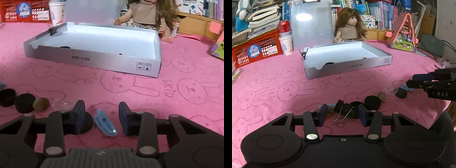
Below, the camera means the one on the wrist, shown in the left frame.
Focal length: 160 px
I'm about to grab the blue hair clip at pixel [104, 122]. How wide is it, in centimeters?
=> 1.7 centimeters
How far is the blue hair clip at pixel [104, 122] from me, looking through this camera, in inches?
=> 7.1 inches
